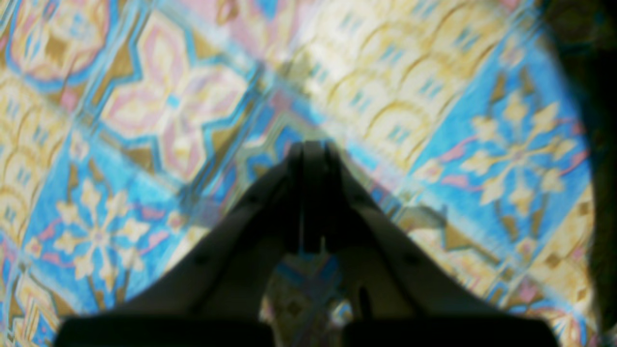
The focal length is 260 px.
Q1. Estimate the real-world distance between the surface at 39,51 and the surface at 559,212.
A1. 12.4 in

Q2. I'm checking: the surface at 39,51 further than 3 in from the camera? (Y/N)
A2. Y

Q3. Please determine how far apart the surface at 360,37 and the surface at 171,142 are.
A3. 4.8 in

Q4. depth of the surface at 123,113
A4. 6.0 in

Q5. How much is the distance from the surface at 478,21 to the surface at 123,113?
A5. 8.0 in

